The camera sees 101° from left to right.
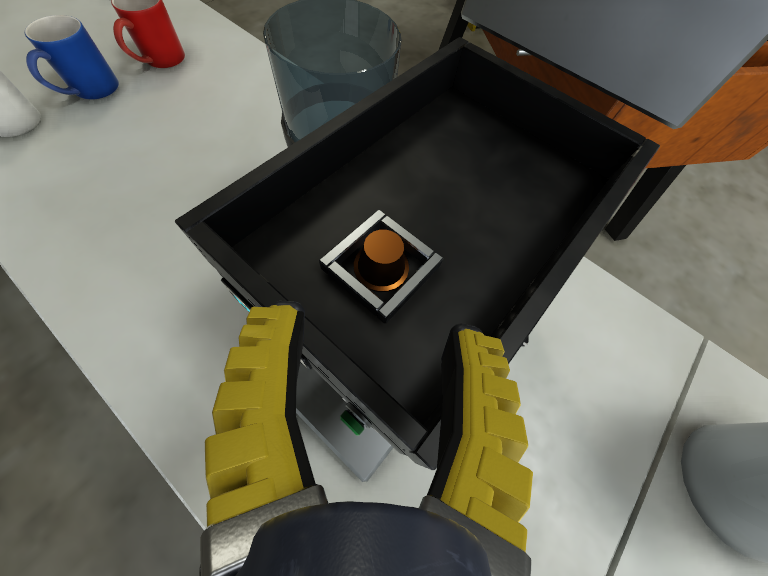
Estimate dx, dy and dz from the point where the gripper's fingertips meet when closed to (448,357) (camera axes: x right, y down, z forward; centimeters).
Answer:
(2.8, 0.1, 0.3)

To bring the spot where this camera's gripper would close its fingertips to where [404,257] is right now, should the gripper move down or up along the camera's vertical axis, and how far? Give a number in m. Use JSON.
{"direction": "up", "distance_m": 0.046}

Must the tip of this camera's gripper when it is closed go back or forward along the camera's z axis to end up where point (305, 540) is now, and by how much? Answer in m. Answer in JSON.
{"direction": "back", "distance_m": 0.070}

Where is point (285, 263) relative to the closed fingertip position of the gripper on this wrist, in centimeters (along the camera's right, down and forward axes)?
(-6.7, -4.3, 10.7)

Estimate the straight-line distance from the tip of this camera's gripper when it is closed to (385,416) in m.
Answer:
0.049

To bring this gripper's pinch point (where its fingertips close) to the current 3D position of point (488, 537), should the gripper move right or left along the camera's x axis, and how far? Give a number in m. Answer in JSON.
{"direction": "right", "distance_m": 0.024}

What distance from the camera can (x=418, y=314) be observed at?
8.57 inches

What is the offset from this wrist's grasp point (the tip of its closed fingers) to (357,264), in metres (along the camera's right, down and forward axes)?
(-0.016, -0.042, 0.108)

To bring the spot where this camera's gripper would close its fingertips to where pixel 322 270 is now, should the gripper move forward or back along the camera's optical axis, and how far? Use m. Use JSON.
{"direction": "forward", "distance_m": 0.107}

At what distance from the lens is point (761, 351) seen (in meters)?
1.480

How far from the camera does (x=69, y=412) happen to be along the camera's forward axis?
1.172m

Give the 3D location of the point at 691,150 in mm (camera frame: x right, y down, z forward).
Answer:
(1018, -455, 1057)

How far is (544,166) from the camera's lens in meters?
0.288

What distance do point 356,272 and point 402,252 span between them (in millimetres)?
39

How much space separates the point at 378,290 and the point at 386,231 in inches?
1.60

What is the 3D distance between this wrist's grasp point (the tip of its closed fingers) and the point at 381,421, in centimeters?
5.1

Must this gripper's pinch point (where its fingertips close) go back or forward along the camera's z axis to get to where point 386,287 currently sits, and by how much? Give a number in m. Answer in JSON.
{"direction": "forward", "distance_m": 0.102}

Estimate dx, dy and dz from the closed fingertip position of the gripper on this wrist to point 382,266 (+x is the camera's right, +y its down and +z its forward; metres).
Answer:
(0.002, -0.039, 0.083)

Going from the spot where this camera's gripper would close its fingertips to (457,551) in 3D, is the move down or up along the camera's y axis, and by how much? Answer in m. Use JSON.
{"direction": "down", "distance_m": 0.017}

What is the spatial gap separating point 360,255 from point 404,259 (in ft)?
0.099
